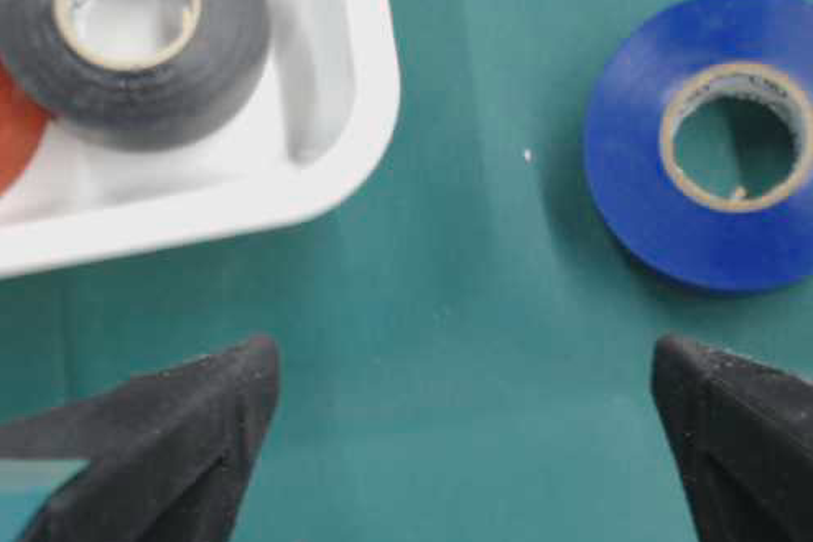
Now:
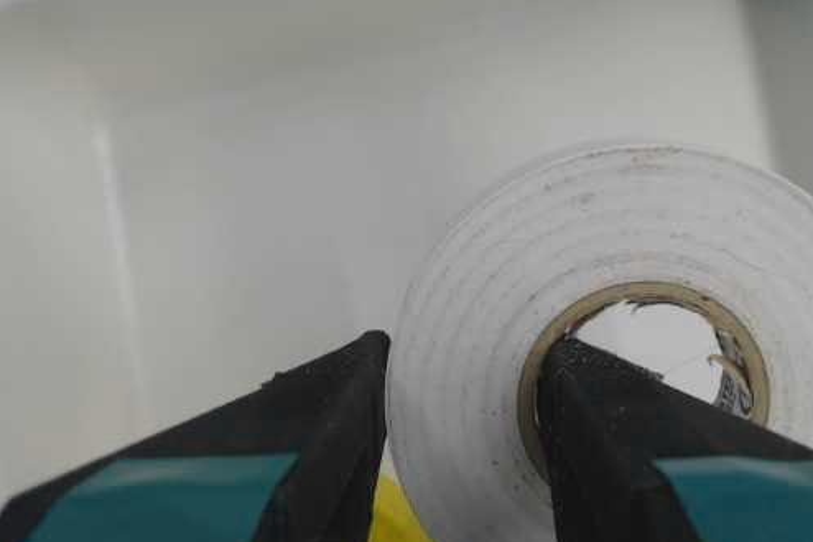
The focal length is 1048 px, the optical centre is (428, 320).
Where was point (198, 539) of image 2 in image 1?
on the gripper
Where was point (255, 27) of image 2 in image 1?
out of view
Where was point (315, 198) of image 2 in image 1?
out of view
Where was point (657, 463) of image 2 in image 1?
on the gripper
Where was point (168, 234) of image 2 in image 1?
out of view
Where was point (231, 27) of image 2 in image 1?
out of view
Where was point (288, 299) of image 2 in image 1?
out of view
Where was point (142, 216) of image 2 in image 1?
out of view
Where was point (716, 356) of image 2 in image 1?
out of view
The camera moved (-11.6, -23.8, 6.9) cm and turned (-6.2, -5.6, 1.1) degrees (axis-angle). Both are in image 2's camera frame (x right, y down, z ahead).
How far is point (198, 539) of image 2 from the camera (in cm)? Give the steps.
Same point in image 1: it moves with the camera, so can't triangulate
Depth by eye ~ 8.2 cm
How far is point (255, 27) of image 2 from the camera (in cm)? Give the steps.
Same point in image 1: out of view, so can't triangulate
Depth by eye ~ 24.0 cm
